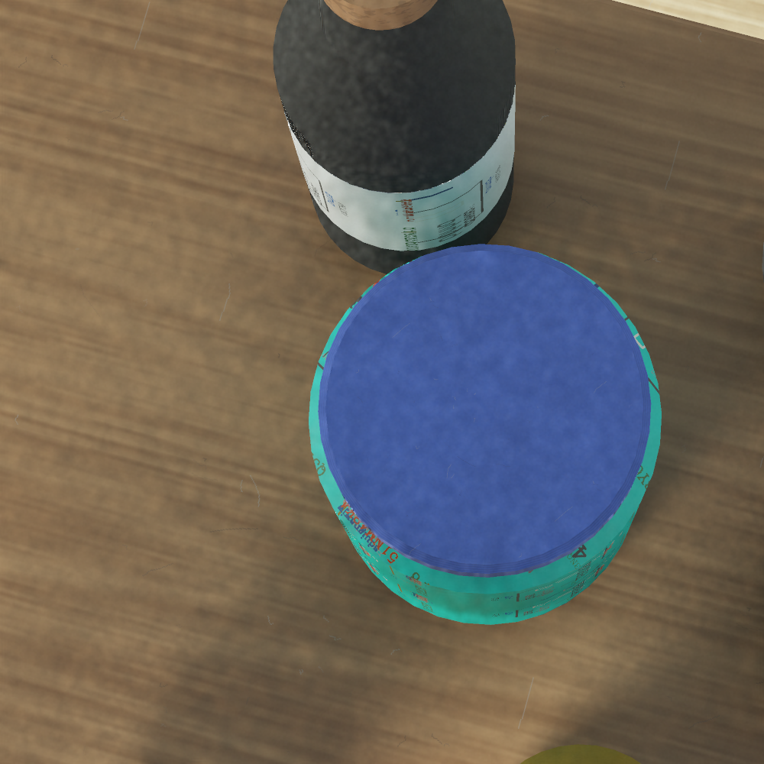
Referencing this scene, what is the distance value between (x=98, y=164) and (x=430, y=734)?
194 mm

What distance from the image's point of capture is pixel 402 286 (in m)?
0.70

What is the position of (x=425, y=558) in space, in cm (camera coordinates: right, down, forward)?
(1.0, 4.2, 69.1)

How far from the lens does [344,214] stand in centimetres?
77.7

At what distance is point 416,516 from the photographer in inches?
27.21

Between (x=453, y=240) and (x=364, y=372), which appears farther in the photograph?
(x=453, y=240)

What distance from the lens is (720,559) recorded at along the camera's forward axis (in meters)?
0.83

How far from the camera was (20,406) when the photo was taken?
2.763ft

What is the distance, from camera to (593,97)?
33.42 inches

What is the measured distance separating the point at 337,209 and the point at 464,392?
0.10m

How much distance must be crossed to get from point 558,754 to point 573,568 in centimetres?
4.6

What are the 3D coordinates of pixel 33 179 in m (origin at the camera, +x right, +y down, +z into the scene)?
(-0.103, -0.060, 0.852)

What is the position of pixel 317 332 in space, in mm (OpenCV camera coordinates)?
(-19, -14, 842)

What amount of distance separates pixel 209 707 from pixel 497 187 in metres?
0.17

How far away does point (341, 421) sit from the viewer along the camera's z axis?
0.69 meters

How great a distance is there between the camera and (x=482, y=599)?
72.6cm

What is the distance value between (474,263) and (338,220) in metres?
0.10

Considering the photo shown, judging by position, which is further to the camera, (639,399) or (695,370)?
(695,370)

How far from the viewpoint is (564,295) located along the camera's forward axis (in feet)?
2.29

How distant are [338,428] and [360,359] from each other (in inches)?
0.69

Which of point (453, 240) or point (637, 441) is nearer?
point (637, 441)
